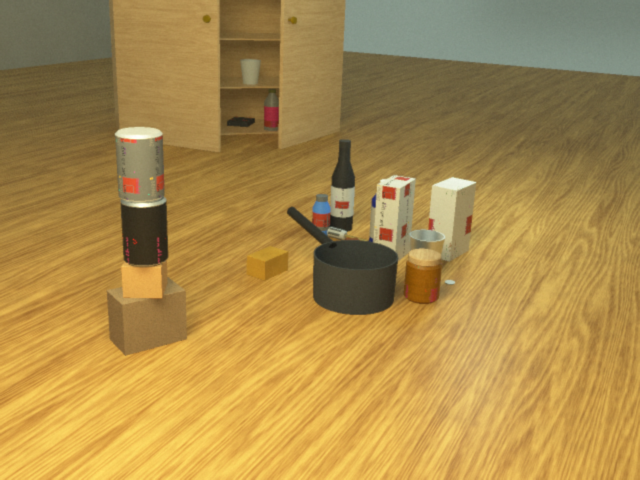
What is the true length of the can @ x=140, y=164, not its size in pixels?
0.12m
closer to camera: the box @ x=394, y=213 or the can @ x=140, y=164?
The can
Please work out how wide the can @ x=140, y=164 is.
0.07m
